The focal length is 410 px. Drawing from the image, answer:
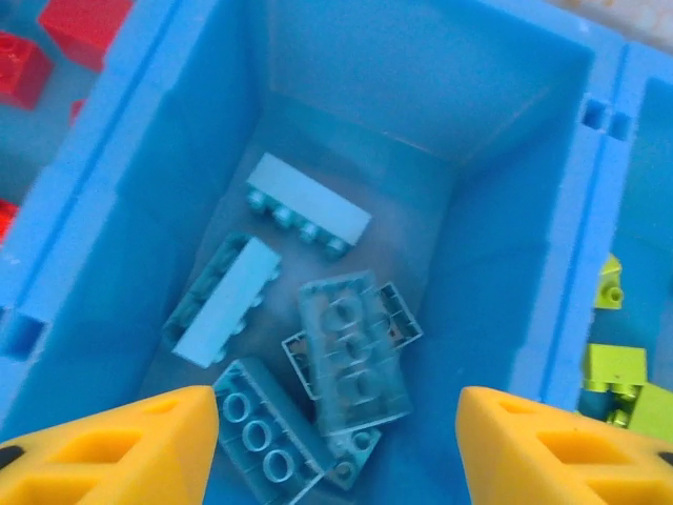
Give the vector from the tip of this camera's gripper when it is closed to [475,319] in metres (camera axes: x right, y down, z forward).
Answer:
(0.055, -0.009, 0.068)

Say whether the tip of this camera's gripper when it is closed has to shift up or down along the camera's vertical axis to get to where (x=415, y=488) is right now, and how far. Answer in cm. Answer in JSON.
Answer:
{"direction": "down", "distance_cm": 5.6}

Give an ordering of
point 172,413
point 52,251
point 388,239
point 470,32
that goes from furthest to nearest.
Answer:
point 388,239, point 470,32, point 52,251, point 172,413

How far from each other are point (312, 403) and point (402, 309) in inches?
2.67

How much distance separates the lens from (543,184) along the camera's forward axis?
0.152m

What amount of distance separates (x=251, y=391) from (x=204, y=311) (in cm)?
4.4

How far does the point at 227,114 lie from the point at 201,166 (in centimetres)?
2.9

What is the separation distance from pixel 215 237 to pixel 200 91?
9.5 centimetres

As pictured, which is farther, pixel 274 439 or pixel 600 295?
pixel 600 295

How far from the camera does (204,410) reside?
3.38 inches

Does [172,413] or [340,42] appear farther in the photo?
[340,42]

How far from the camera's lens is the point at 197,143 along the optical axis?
0.555 feet

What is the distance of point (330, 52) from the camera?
0.200 m

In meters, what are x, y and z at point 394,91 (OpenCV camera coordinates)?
(0.032, -0.083, 0.210)

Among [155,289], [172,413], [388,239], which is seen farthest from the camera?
[388,239]

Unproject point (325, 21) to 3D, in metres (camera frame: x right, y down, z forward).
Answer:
(-0.003, -0.103, 0.183)

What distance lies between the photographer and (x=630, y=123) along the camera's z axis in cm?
14.8

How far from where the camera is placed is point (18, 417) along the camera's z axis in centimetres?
11.3

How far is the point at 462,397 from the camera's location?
9.2 centimetres

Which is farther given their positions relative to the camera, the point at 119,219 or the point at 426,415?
the point at 426,415

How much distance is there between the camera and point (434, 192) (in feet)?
0.818

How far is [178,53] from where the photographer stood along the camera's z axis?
0.434 feet

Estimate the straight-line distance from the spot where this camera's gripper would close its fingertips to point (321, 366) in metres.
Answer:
0.095

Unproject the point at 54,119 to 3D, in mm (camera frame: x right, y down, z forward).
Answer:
(-156, -75, 230)

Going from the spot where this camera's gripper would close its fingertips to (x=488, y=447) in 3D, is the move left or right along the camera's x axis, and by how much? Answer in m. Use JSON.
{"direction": "right", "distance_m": 0.028}
